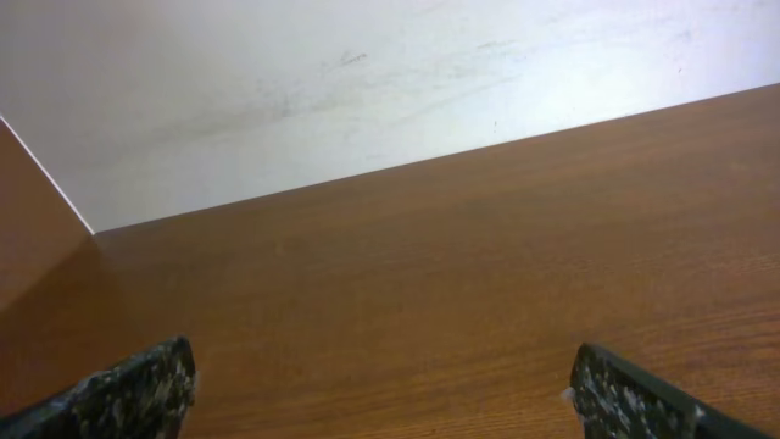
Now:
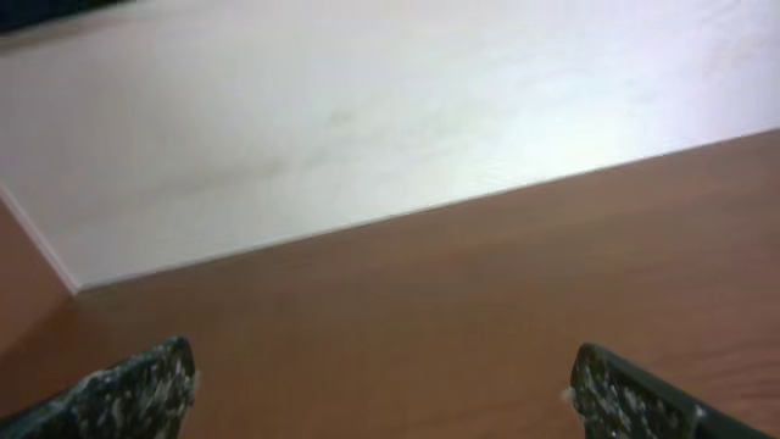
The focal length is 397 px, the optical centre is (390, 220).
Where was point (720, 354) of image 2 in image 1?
[750, 307]
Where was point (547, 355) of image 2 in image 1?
[562, 305]
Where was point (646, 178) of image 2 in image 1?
[678, 125]
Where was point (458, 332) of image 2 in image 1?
[470, 281]
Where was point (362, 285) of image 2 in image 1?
[371, 234]
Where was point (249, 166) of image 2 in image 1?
[255, 110]
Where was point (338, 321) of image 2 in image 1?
[346, 268]
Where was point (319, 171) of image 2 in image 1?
[328, 116]
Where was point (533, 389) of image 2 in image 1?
[545, 339]
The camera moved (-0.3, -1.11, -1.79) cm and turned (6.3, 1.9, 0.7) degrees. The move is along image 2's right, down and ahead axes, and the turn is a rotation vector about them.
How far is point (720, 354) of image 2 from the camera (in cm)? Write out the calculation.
Same point in image 1: (750, 307)
Lens distortion: small
With the camera's turn undone = (750, 307) rotated by (-6.3, -1.9, -0.7) degrees = (738, 346)
Disparity in x = 738 - 720 = 18 px
Pixels from centre = 738 - 390 = 348 px
Depth = (focal length * move right - pixels from centre * move ahead) / disparity = (397 * (-0.3) - 348 * (-1.79)) / 18 = (-119.1 - (-622.92)) / 18 = 503.82 / 18 = 28.0 cm
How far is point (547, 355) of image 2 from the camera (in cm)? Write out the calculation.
Same point in image 1: (562, 305)
Lens distortion: small
With the camera's turn undone = (562, 305) rotated by (-6.3, -1.9, -0.7) degrees = (553, 348)
Disparity in y = 348 - 355 = -7 px, too small to triangulate
Depth by eye ~ 32.4 cm
